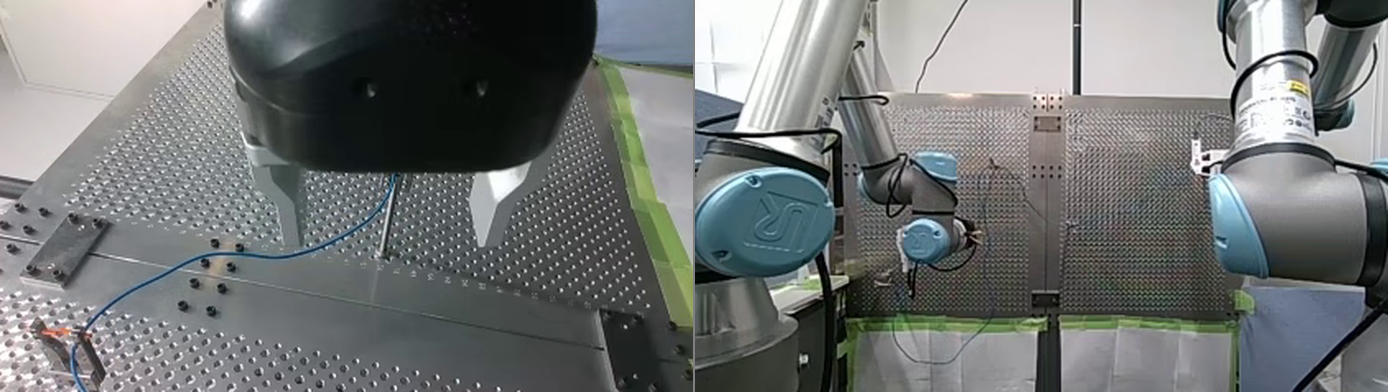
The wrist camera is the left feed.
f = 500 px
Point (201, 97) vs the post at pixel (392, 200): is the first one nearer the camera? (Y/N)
N
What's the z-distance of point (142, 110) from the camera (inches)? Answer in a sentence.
The camera sees point (142, 110) at a depth of 30.5 inches.
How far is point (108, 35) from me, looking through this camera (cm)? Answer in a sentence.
The range from the camera to point (108, 35) is 175.8 centimetres.
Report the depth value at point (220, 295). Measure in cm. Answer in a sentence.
From the viewpoint of this photo, point (220, 295) is 53.9 centimetres away.
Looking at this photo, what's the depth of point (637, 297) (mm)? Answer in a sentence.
The camera sees point (637, 297) at a depth of 579 millimetres.
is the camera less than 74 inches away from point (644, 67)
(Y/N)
Y
